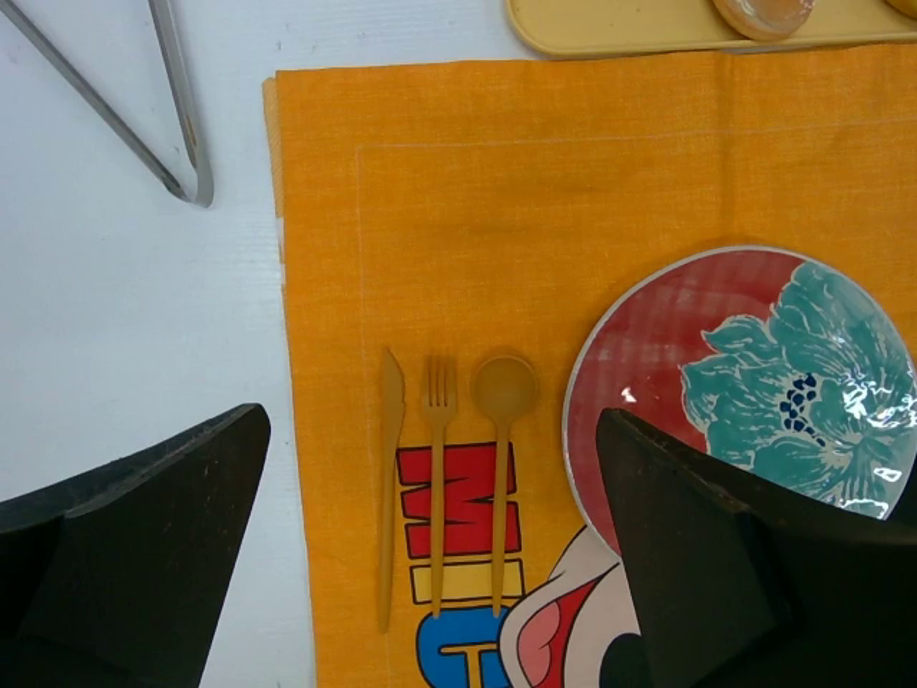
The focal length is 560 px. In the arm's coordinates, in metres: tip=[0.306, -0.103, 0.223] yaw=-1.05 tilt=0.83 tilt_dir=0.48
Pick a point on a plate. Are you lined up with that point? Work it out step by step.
Plate: at (752, 351)
Going straight down, the gripper lands at: (432, 362)
Gap right in the image ≈ 0.198 m
Gap up in the image ≈ 0.007 m
Image right, in the arm's axes = (cos(yaw), sin(yaw)) = (cos(-1.05), sin(-1.05)) = (0.498, -0.867)
Image up, in the arm's axes = (-sin(yaw), cos(yaw)) = (0.867, 0.498)
Move = gap right * image right + gap up * image up = 0.198 * (0.498, -0.867) + 0.007 * (0.867, 0.498) = (0.105, -0.168) m
New position = tip + move = (0.306, -0.103) + (0.105, -0.168) = (0.411, -0.271) m
Distance to move = sqrt(0.105^2 + (-0.168)^2) = 0.198 m
Lined up (within 0.02 m)? 0.198 >= 0.02, so no
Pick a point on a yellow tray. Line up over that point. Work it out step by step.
Yellow tray: at (559, 27)
Going straight down, the gripper lands at: (432, 362)
Gap right in the image ≈ 0.076 m
Gap up in the image ≈ 0.203 m
Image right, in the arm's axes = (cos(yaw), sin(yaw)) = (cos(-1.05), sin(-1.05)) = (0.498, -0.867)
Image up, in the arm's axes = (-sin(yaw), cos(yaw)) = (0.867, 0.498)
Move = gap right * image right + gap up * image up = 0.076 * (0.498, -0.867) + 0.203 * (0.867, 0.498) = (0.214, 0.035) m
New position = tip + move = (0.306, -0.103) + (0.214, 0.035) = (0.520, -0.068) m
Distance to move = sqrt(0.214^2 + 0.035^2) = 0.217 m
Lined up to begin with (within 0.02 m)? 0.217 >= 0.02, so no
